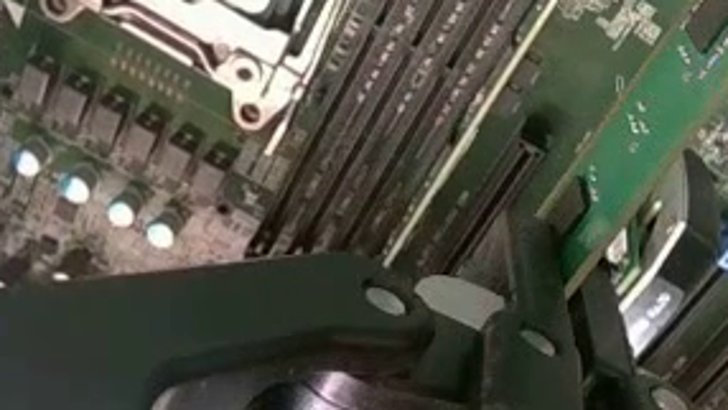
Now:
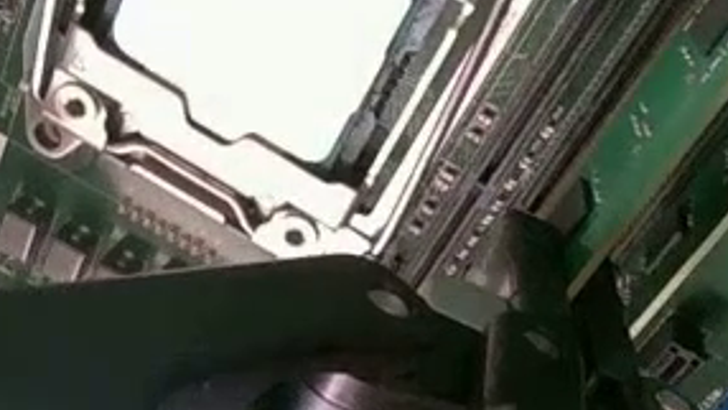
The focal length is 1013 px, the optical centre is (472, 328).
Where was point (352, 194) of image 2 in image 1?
[285, 39]
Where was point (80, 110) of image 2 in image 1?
out of view
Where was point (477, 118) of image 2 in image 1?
out of view
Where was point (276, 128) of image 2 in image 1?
out of view
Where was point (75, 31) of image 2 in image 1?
out of view
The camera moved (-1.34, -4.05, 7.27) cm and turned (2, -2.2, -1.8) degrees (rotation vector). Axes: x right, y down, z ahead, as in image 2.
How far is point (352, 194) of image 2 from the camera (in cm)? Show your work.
In image 1: (285, 39)
Lens distortion: small
With the camera's turn undone = (285, 39) rotated by (-2, 2.2, 1.8) degrees = (335, 73)
Parallax in y = 73 - 194 = -121 px
Pixels from centre = 73 - 328 = -255 px
Depth = (focal length * move down - pixels from centre * move ahead) / parallax = (1013 * (-4.05) - (-255) * 7.27) / (-121) = (-4102.65 - (-1853.85)) / (-121) = -2248.8 / (-121) = 18.6 cm
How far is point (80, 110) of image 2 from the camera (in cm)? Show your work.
In image 1: out of view, so can't triangulate
Depth: about 18.5 cm
